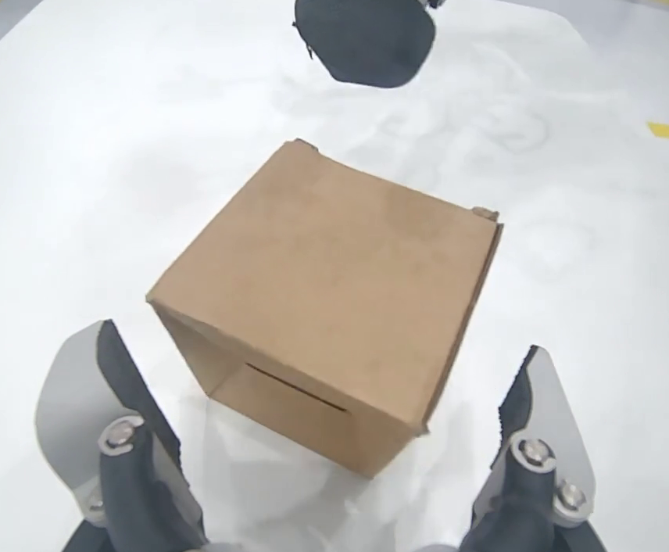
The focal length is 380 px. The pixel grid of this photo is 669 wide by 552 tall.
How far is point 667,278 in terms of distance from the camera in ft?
0.76

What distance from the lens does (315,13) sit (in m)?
0.18

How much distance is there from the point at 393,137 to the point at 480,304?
0.493ft

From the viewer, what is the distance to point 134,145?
0.26 m

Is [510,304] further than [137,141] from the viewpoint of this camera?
No

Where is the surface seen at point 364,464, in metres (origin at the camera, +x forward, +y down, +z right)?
(0.129, 0.069, 0.011)

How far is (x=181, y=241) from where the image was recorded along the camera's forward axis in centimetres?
21.3

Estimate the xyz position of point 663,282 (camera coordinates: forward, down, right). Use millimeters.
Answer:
(228, 3, 207)

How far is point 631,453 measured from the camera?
0.516 feet

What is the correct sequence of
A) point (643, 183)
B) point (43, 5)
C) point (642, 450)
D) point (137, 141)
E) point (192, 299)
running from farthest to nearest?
point (43, 5), point (643, 183), point (137, 141), point (642, 450), point (192, 299)

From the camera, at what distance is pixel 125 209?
0.738 ft

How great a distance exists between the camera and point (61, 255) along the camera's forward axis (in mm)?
201

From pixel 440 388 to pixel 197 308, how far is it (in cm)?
6.4

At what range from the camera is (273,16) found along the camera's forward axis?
397mm

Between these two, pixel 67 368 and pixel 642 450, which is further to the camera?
pixel 642 450

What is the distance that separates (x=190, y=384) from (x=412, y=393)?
0.12m

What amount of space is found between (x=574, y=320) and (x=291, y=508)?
0.18 m

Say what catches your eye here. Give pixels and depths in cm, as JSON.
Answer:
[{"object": "carton", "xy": [333, 317], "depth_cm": 9.5}]
